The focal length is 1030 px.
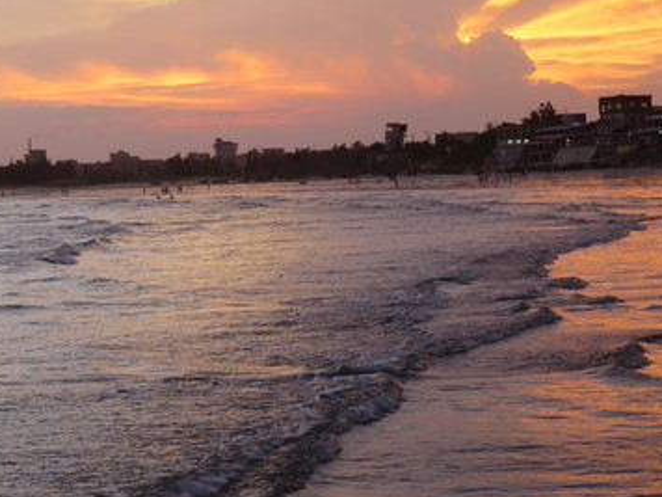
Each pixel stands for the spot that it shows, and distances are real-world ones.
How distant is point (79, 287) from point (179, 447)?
53.4 feet

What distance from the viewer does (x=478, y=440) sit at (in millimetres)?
9013

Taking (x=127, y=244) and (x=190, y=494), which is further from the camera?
(x=127, y=244)

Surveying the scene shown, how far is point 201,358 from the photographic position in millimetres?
13818

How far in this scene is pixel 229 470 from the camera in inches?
325

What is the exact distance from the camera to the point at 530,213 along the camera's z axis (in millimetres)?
54459

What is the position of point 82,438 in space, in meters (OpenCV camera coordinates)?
(-2.25, 1.71, 9.40)

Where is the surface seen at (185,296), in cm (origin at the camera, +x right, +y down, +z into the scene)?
(-309, 101, 2177)

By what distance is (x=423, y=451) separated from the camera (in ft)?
28.7

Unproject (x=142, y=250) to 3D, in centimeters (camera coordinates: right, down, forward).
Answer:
(-708, 6, 3854)

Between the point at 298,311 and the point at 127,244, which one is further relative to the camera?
the point at 127,244

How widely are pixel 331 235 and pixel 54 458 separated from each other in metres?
33.1

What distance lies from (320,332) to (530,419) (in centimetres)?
655

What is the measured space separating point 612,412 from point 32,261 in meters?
27.0

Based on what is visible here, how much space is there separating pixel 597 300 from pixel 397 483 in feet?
37.5

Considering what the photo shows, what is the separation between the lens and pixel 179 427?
977 centimetres

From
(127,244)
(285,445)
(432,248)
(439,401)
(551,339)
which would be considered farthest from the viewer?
(127,244)

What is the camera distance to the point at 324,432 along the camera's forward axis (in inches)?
371

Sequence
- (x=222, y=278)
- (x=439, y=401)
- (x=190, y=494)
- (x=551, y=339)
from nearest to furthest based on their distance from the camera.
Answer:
(x=190, y=494), (x=439, y=401), (x=551, y=339), (x=222, y=278)

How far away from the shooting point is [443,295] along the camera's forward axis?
797 inches

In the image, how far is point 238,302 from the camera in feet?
66.5

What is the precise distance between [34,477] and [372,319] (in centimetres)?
950
